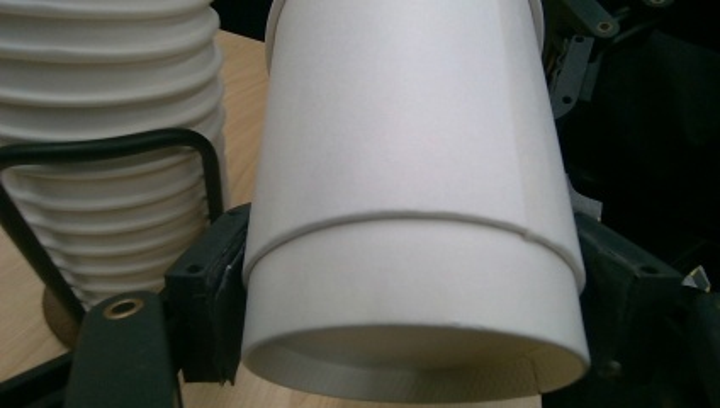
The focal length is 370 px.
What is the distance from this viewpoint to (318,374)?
86mm

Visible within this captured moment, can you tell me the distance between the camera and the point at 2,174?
118mm

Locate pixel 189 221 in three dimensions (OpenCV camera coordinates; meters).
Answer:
(-0.074, 0.008, 0.159)

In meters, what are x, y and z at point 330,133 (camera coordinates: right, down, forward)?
(-0.005, -0.012, 0.064)

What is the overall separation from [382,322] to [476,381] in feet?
0.17

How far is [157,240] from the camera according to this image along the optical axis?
0.498 ft

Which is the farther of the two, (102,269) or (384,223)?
(102,269)

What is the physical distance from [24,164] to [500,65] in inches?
5.26

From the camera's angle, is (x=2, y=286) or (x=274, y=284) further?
(x=2, y=286)

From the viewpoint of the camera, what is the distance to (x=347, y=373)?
0.09 metres

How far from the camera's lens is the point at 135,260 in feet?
0.50

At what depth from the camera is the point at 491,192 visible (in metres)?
0.06

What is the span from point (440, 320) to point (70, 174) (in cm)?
13.0

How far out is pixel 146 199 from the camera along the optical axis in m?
0.14

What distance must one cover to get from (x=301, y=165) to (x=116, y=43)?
3.21 inches

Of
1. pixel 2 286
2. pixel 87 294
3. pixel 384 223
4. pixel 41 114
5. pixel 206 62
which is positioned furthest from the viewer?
pixel 2 286

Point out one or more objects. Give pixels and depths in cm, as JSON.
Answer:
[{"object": "cup", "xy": [408, 186], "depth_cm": 5.7}]

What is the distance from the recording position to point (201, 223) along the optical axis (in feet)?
0.54
